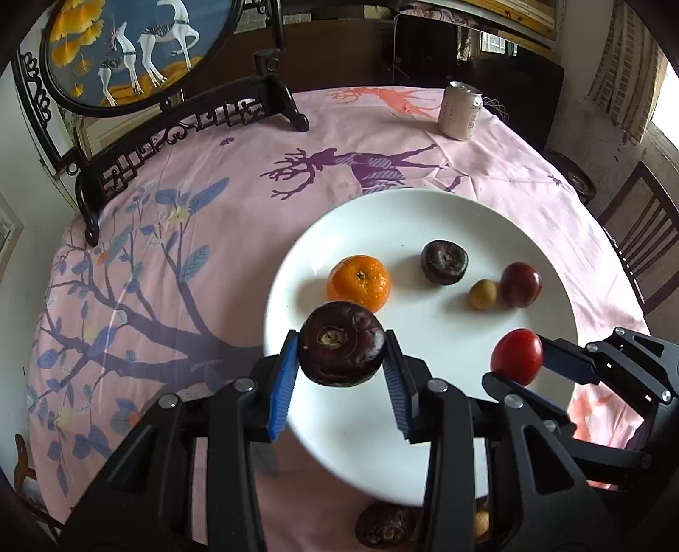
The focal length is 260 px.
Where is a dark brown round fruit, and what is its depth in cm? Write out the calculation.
Pixel: (342, 349)
Opposite edges: (297, 342), (384, 347)
Size in pixels = √((384 − 297)² + (347 − 342)²) = 87 px
Physical size ≈ 3.8 cm
Depth = focal length × physical size / size in pixels = 260 × 3.8 / 87 = 11.4 cm
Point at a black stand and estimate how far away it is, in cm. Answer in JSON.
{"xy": [274, 91], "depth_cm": 33.7}
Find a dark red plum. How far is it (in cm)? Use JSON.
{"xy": [521, 283], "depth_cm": 17.2}
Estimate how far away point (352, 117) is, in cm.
38.1
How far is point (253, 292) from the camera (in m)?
0.21
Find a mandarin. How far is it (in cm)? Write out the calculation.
Pixel: (359, 283)
Opposite edges: (330, 272), (390, 290)
Size in pixels = √((390 − 330)² + (290 − 272)²) = 63 px
Physical size ≈ 4.4 cm
Depth = focal length × physical size / size in pixels = 260 × 4.4 / 63 = 18.2 cm
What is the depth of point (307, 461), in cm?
14.2
